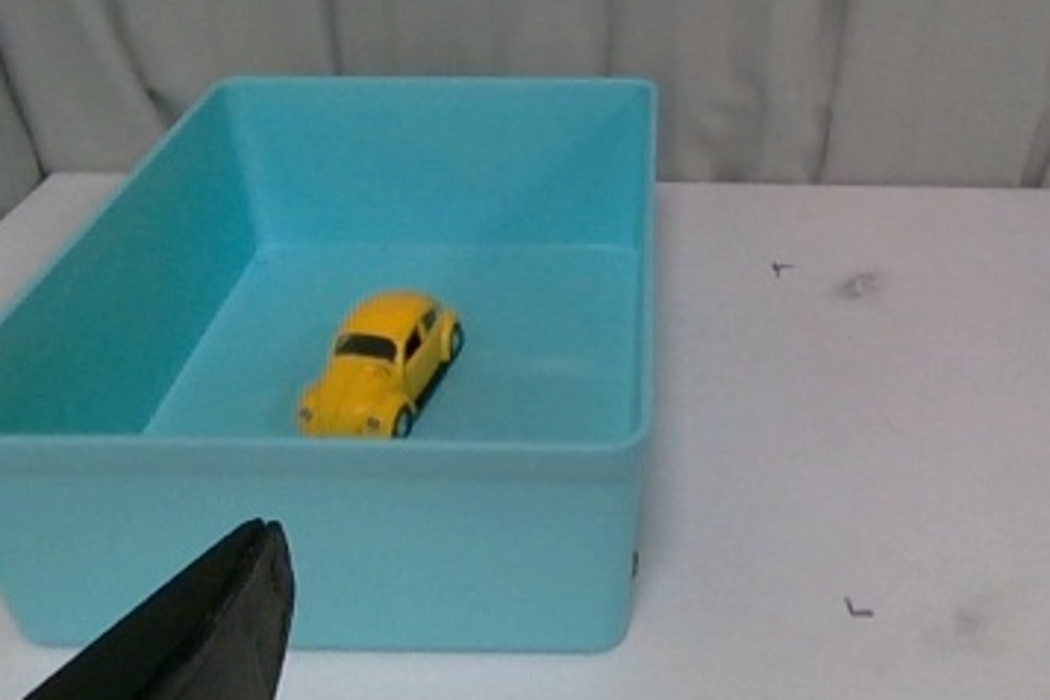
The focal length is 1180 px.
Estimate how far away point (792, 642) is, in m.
0.429
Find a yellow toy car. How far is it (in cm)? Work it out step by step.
Pixel: (395, 345)
Edges: (333, 344), (421, 398)
Apparent size = √((421 - 333)² + (398 - 344)²) = 103 px
Real size ≈ 4.4 cm
Depth = focal length · real size / apparent size = 1180 · 4.4 / 103 = 50.4 cm
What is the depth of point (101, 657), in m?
0.078
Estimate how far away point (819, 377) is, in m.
0.579
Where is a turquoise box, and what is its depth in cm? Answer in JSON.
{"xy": [213, 325], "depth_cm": 59.7}
